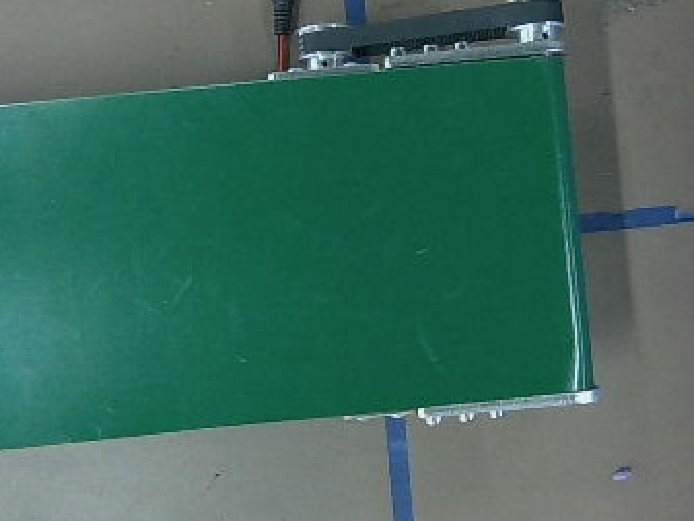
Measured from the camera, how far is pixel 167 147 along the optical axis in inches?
16.49

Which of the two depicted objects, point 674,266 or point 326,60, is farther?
point 674,266

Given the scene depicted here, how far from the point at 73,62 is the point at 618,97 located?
0.276m

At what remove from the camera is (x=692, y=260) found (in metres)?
0.478

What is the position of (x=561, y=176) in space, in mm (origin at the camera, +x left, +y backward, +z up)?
(-94, -414, 37)

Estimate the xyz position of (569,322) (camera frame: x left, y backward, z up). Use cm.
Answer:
(-9.8, -41.5, -2.7)

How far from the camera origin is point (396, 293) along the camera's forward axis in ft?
1.367

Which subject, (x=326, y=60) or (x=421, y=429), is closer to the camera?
(x=326, y=60)

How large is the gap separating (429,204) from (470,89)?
0.176 ft

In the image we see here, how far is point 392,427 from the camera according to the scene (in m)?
0.485

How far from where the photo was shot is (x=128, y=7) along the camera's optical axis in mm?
484

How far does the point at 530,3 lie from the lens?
0.409m

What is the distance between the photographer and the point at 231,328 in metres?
0.419

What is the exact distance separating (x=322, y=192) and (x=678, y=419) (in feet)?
0.728

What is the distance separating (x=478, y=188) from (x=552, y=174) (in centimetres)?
3.3

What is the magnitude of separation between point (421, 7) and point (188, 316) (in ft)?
0.639

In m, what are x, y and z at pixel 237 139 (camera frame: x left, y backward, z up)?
(0.047, -0.418, 0.053)

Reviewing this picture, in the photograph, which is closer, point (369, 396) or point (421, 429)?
point (369, 396)

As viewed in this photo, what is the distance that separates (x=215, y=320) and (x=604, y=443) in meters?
0.211

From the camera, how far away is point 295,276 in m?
0.418

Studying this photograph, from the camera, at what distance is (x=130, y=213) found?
420 mm
